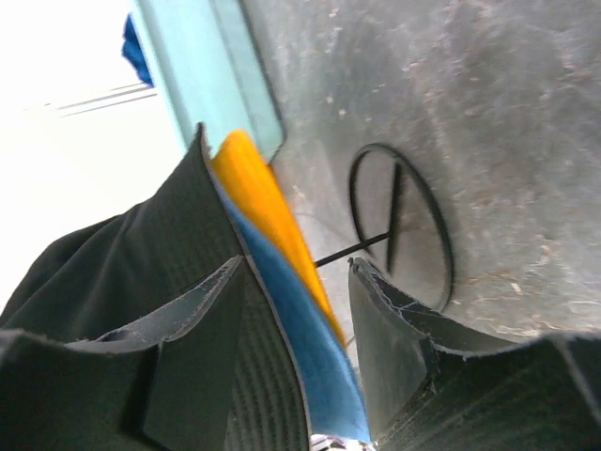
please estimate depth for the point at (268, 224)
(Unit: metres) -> 0.181 metres
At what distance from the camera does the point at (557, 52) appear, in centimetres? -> 13.0 centimetres
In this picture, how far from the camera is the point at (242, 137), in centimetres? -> 20.7 centimetres
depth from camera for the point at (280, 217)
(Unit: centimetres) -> 17.9 centimetres
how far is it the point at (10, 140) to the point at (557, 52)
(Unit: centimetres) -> 106.3 centimetres
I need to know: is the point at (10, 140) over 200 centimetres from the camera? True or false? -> false
